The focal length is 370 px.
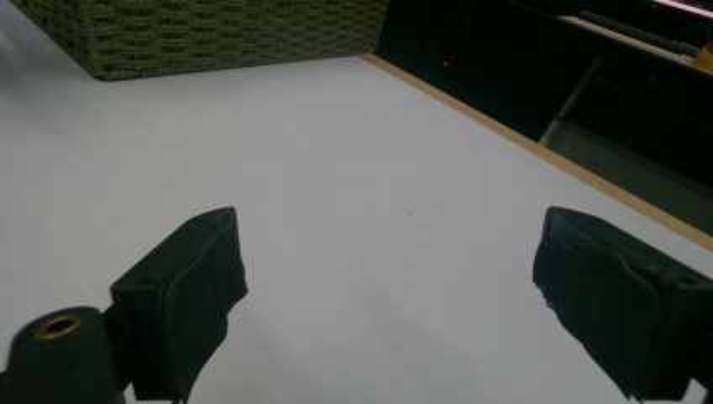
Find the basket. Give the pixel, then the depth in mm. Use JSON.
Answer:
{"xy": [209, 32], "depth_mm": 341}

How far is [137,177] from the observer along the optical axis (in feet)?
0.728

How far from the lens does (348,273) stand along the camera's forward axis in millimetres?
208

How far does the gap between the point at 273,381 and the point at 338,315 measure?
0.045 meters

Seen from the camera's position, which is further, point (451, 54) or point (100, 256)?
point (451, 54)

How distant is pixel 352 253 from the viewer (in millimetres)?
220

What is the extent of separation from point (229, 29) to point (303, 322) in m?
0.304

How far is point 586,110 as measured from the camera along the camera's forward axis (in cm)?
146.9

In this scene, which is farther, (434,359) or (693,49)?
(693,49)

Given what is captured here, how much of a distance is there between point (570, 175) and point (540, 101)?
52.15 inches

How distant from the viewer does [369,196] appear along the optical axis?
270 millimetres

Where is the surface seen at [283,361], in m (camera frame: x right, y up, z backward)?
(-0.031, -0.069, -0.160)

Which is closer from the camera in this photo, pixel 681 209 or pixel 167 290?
pixel 167 290

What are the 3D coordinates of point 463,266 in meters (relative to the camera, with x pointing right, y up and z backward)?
(0.071, -0.041, -0.237)

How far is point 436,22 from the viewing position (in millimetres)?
1674

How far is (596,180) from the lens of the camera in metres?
0.445

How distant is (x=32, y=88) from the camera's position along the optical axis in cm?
26.3

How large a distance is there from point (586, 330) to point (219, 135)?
26.6 cm
